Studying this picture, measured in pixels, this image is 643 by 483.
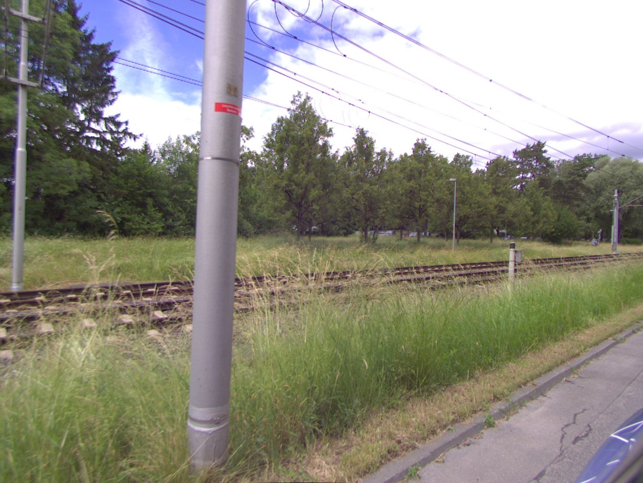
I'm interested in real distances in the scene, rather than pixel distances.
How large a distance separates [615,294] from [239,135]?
32.3 feet

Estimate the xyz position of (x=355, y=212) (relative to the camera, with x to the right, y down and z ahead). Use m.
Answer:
(2.90, -2.39, 34.62)

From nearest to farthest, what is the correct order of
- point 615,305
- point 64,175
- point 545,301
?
point 545,301 → point 615,305 → point 64,175

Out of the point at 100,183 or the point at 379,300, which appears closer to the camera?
the point at 379,300

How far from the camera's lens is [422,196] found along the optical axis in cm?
3498

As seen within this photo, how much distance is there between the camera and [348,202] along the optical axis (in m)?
34.0

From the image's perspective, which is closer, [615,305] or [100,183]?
[615,305]

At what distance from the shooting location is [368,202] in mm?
31146

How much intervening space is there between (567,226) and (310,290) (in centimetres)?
6573

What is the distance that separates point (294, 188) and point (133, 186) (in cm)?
1178

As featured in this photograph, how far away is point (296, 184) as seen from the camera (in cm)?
2624

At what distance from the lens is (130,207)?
28.0 m

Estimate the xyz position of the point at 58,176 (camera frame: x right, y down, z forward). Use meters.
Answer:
(-15.65, -3.70, 22.99)

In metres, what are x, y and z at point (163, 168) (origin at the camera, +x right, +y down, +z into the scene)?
(-12.55, -5.55, 30.97)

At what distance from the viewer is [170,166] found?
3170cm

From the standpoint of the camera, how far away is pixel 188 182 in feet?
110

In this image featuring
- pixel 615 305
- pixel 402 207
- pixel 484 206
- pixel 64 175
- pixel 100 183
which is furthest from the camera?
pixel 484 206

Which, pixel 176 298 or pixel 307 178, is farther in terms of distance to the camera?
pixel 307 178

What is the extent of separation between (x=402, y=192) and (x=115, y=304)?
32746mm

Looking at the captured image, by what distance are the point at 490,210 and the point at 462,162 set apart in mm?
5521

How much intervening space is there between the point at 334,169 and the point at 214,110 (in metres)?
25.0

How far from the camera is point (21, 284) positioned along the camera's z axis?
2156 millimetres

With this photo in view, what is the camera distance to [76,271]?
12809 millimetres
